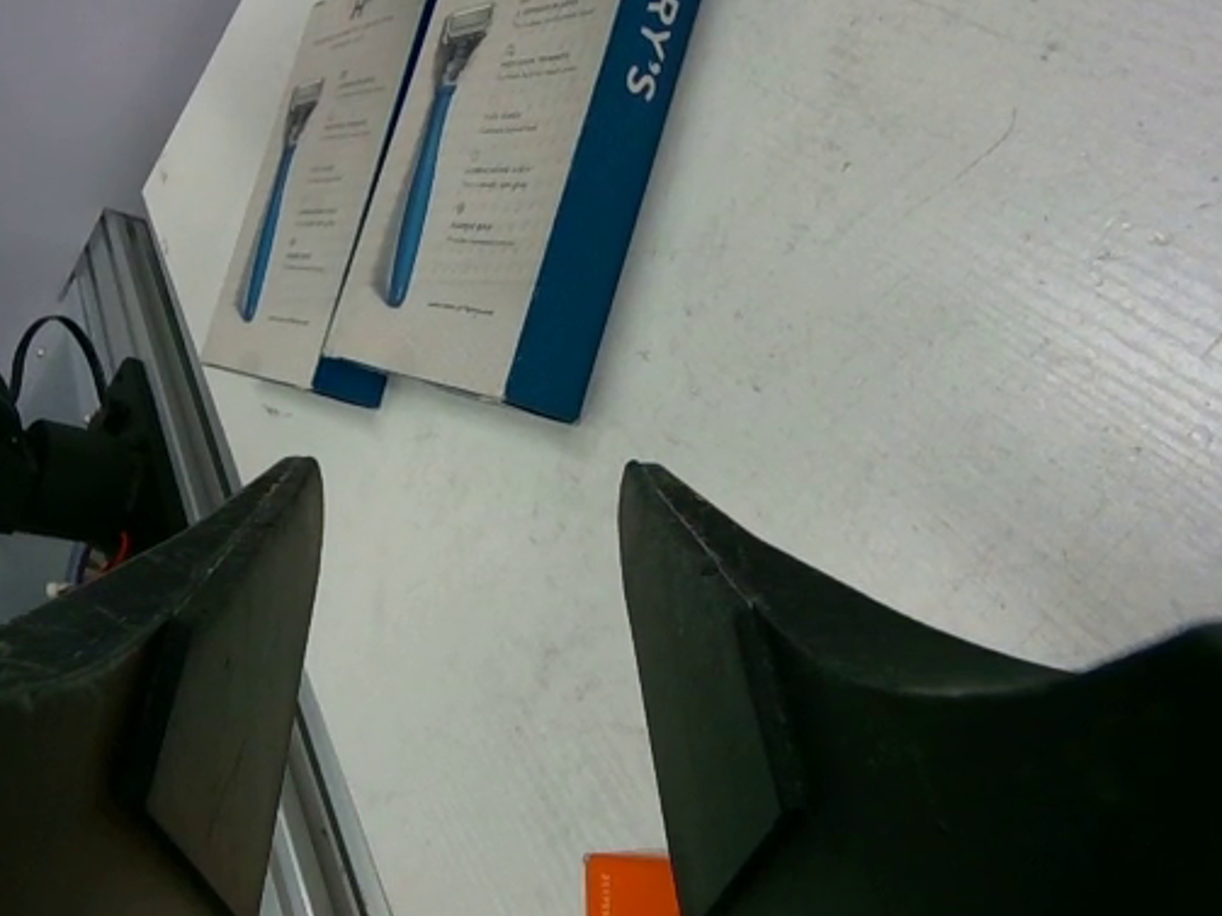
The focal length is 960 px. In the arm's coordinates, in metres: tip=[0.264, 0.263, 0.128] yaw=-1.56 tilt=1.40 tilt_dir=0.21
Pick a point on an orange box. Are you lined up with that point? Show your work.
Orange box: at (630, 888)
Where the gripper would land, going straight down: (857, 576)
Offset right in the image ~ -0.035 m
Offset up in the image ~ -0.064 m
Image right, in the arm's axes = (cos(yaw), sin(yaw)) = (cos(-1.56), sin(-1.56)) = (0.011, -1.000)
Image up, in the arm's axes = (-sin(yaw), cos(yaw)) = (1.000, 0.011)
Move = offset right * image right + offset up * image up = -0.035 * (0.011, -1.000) + (-0.064) * (1.000, 0.011) = (-0.064, 0.034) m
Goal = tip + move = (0.264, 0.263) + (-0.064, 0.034) = (0.200, 0.297) m
Length of the move = sqrt((-0.064)**2 + 0.034**2) = 0.072 m
Lined up (within 0.02 m)? 0.072 >= 0.02, so no
